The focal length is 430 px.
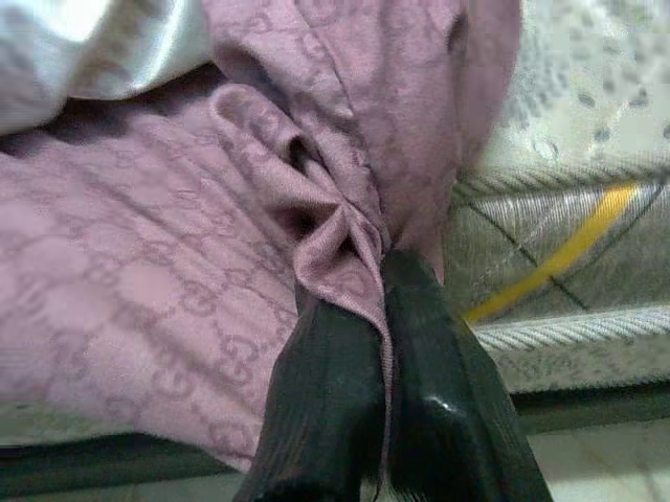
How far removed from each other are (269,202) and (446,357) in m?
0.05

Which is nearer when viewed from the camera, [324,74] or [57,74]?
[324,74]

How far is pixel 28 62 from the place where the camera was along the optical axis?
14.5 cm

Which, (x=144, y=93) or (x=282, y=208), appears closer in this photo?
(x=282, y=208)

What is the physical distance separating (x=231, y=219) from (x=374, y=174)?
0.168ft

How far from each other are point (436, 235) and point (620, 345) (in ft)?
0.55

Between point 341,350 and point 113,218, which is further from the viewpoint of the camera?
point 113,218

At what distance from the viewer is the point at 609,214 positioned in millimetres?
164

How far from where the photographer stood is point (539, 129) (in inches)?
6.88

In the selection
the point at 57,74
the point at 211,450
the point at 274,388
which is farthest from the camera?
the point at 57,74

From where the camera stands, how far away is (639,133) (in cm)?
17.3

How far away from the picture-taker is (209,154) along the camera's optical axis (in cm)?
14.2

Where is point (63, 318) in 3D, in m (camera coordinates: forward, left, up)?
(0.097, 0.061, -0.016)

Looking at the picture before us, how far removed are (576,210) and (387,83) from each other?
0.11 meters

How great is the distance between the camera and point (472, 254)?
0.16 m

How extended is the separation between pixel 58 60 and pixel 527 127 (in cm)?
17.8

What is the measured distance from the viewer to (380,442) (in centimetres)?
6.1

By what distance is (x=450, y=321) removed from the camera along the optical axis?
6.7cm

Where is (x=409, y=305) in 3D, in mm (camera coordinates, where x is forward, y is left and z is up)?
(69, -12, -9)

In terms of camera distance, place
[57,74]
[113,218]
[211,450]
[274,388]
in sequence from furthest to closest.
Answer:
[57,74] → [113,218] → [211,450] → [274,388]

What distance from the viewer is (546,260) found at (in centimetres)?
16.8

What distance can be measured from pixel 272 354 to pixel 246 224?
4.1cm

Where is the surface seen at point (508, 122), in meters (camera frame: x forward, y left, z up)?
(0.176, -0.072, 0.052)
